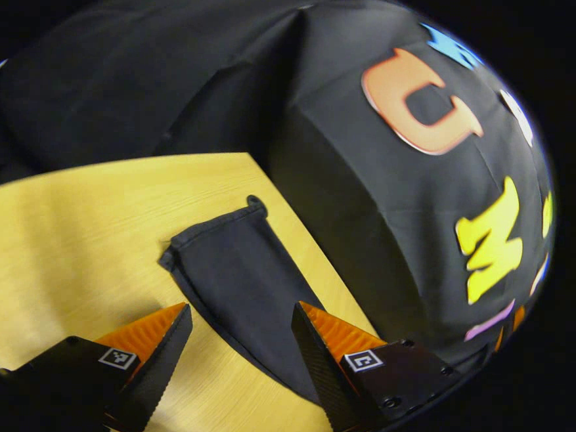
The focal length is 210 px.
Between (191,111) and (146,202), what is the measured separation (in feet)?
1.157

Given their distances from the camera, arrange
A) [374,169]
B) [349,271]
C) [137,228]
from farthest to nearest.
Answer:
[349,271], [374,169], [137,228]

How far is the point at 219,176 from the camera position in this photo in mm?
360

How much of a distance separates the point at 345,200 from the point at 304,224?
122mm

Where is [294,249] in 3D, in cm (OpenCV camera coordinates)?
(1.5, 7.8, 42.5)

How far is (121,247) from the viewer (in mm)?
153

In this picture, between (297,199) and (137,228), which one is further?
(297,199)

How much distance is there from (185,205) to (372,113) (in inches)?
15.88

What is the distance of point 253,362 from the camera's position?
0.186m

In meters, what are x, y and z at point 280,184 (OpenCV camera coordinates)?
(-0.016, -0.085, 0.491)

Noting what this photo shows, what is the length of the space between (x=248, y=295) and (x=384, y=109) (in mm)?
453

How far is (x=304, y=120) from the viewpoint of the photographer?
0.411m

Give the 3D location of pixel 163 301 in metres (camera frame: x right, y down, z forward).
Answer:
(-0.114, 0.093, 0.158)

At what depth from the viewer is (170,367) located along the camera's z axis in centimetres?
6.8

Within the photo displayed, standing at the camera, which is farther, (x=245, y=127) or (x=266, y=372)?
(x=245, y=127)

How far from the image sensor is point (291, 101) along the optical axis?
0.399 m

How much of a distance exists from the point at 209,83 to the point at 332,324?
0.541 m

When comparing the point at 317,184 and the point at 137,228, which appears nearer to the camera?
the point at 137,228

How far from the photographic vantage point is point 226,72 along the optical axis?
14.35 inches

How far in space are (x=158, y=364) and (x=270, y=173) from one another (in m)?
0.470

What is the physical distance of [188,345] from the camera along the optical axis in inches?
5.70

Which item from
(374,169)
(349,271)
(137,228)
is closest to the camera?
(137,228)

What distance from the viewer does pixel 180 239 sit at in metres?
0.202
